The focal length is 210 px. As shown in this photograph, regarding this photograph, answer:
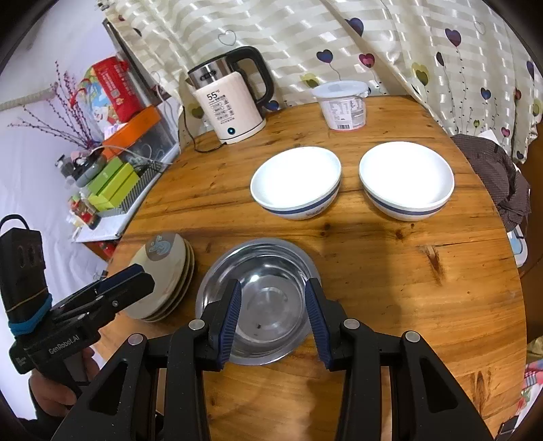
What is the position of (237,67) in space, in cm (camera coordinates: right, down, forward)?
(-8.6, -41.5, 40.7)

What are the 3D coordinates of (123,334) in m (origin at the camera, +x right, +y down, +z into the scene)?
(-0.254, 0.180, 0.258)

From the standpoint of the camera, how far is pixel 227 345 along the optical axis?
0.254 feet

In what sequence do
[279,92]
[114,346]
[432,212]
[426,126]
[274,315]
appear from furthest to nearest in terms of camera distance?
[279,92]
[426,126]
[114,346]
[274,315]
[432,212]

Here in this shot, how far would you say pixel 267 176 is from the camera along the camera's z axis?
10.61 inches

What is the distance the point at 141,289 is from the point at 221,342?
0.11 meters

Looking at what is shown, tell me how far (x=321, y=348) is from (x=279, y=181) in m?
0.23

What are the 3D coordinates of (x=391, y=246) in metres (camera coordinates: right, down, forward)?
(0.133, 0.018, 0.204)

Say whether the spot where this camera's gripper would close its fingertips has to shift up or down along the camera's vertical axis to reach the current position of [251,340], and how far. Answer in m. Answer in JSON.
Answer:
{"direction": "down", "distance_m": 0.076}

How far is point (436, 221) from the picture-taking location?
0.20 meters

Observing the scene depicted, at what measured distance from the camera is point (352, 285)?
197 millimetres

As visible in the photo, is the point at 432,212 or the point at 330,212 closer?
the point at 432,212

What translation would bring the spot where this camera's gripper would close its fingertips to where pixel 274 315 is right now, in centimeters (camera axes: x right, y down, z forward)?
(0.2, 5.3, 7.8)

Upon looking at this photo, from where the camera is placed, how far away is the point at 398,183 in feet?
0.72

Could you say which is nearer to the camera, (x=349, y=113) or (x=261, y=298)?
(x=261, y=298)

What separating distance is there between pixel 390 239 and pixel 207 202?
0.32 m

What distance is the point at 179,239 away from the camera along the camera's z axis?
0.29 m

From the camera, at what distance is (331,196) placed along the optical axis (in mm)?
215

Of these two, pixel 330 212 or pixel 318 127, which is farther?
pixel 318 127

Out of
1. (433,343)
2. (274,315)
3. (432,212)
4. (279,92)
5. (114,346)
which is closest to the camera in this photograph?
(433,343)

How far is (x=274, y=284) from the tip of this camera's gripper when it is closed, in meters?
0.10

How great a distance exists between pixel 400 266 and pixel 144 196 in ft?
2.34

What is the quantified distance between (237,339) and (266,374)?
0.154 ft

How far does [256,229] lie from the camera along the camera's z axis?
0.964ft

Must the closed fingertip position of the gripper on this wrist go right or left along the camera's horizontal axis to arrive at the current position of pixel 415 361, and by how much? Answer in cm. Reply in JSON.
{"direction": "right", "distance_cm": 5.0}

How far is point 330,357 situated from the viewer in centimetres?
6.5

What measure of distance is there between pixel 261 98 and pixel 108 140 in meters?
0.58
